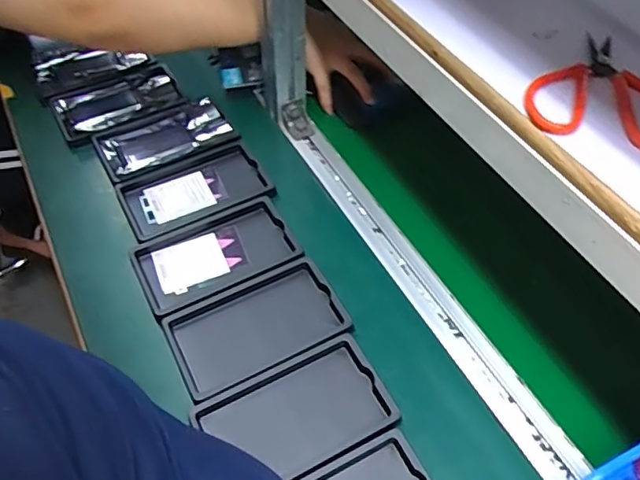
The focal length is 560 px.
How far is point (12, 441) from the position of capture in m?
0.17

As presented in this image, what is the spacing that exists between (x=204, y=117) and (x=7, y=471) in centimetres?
56.3

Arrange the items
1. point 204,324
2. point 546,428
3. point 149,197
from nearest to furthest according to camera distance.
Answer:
point 546,428 → point 204,324 → point 149,197

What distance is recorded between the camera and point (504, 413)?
0.50 metres

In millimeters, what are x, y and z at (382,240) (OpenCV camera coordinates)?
(68, 0, 607)

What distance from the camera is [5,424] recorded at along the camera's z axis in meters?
0.17

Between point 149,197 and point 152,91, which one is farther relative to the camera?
point 152,91

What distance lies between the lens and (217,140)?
26.10 inches

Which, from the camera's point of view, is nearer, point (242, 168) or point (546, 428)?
point (546, 428)

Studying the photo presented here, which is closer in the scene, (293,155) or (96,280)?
(96,280)

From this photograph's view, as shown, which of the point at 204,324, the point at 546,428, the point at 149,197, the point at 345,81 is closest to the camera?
the point at 546,428

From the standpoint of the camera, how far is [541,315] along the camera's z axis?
0.67 m

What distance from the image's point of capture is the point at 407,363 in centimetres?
53.0

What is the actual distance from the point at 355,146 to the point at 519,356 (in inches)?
13.16

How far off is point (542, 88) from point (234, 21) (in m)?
0.42

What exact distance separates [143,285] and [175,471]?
1.142 ft

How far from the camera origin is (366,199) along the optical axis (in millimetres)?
641

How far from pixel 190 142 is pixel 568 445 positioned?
0.50 m

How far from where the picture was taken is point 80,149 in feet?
2.18

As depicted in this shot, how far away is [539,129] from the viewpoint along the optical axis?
376 mm

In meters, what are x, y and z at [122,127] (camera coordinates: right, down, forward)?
(-0.239, -0.137, 0.676)

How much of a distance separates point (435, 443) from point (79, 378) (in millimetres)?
354

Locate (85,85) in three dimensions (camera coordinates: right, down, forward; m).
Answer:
(-0.305, -0.201, 0.726)
